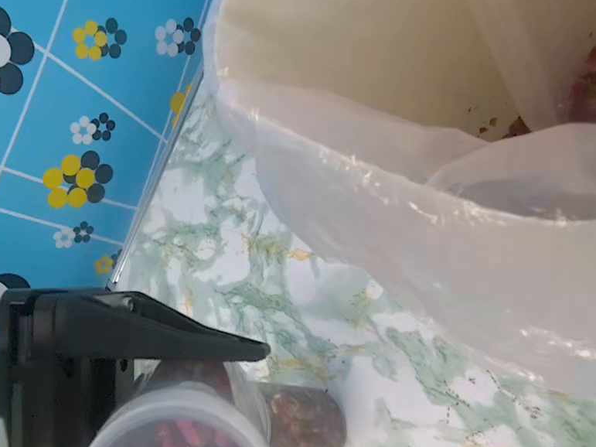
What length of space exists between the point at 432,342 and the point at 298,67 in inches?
9.53

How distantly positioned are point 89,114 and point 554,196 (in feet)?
2.041

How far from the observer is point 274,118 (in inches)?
7.88

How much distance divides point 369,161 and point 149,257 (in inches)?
19.52

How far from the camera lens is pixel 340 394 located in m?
0.445

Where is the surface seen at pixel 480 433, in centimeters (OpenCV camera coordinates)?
(11.9, 13.6, 38.5)

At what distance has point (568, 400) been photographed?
0.366 metres

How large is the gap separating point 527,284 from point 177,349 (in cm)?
11.2

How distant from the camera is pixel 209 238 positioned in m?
0.573

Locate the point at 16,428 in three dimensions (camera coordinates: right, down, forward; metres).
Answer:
(-0.105, 0.072, 0.173)

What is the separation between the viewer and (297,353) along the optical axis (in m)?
0.477

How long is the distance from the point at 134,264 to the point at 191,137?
16.6 centimetres

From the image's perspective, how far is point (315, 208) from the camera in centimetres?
19.8

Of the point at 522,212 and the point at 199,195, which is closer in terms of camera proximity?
the point at 522,212

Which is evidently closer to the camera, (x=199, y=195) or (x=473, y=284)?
(x=473, y=284)

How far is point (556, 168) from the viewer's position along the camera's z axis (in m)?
0.153

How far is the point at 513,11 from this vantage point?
0.313m

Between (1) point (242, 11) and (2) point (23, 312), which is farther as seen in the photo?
(1) point (242, 11)

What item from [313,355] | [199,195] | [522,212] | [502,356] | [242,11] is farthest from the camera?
[199,195]

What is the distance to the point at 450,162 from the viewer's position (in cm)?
17.1

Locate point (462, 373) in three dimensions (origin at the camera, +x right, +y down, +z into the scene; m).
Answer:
(0.112, 0.101, 0.402)

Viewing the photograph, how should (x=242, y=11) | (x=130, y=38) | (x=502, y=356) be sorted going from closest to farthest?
(x=502, y=356), (x=242, y=11), (x=130, y=38)

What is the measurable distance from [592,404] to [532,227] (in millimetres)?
264
